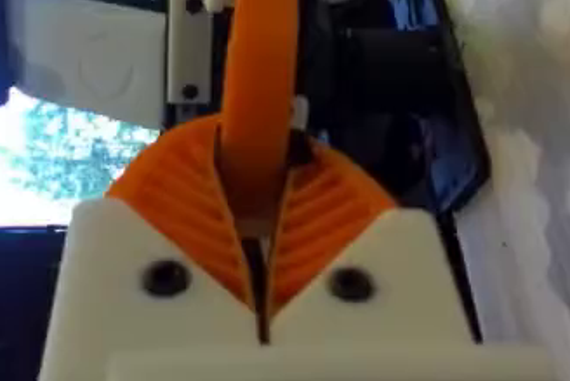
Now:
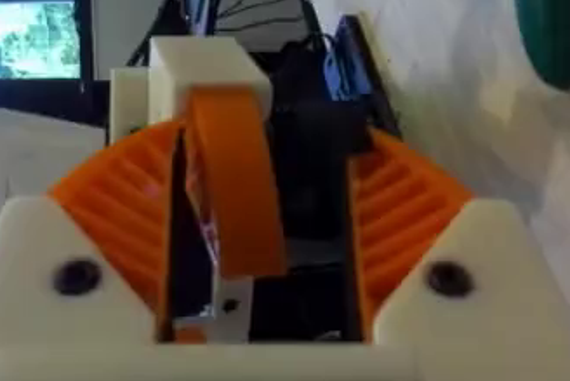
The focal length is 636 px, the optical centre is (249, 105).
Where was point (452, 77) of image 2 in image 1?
[517, 3]
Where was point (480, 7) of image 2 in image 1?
out of view
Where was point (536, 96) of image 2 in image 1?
out of view
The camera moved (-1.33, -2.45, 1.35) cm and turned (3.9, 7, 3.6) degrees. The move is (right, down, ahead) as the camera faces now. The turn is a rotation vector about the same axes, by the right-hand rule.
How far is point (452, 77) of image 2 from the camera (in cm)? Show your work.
Same point in image 1: (517, 3)
Lens distortion: small
Corrected for the turn = (517, 3) rotated by (-3.9, -7, -3.6) degrees = (422, 37)
Shift in y = 37 - 77 = -40 px
Pixels from centre = 37 - 105 = -68 px
Depth = (focal length * move down - pixels from centre * move ahead) / shift = (636 * (-2.45) - (-68) * 1.35) / (-40) = (-1558.2 - (-91.8)) / (-40) = -1466.4 / (-40) = 36.7 cm
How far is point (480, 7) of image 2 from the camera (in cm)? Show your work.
Same point in image 1: out of view, so can't triangulate
Depth: about 33.7 cm
